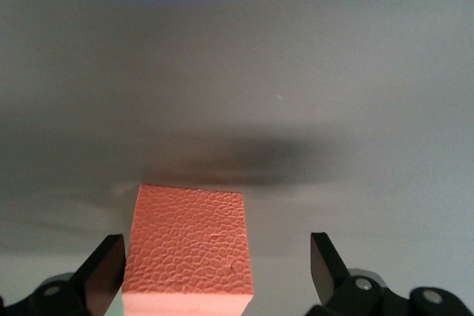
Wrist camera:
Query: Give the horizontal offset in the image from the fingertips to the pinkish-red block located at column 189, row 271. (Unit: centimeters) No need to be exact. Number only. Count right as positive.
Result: -1
